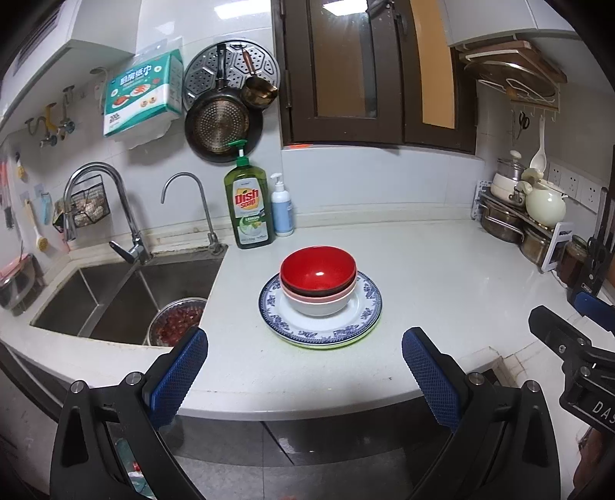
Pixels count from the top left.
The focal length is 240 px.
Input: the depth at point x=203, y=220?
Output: about 69 centimetres
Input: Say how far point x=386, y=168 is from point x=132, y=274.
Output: about 85 centimetres
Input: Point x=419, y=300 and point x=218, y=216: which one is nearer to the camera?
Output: point x=419, y=300
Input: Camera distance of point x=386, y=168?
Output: about 65 centimetres
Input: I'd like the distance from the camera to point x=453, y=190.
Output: about 70 centimetres
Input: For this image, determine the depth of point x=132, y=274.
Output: about 59 centimetres
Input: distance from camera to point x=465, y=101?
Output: about 57 centimetres
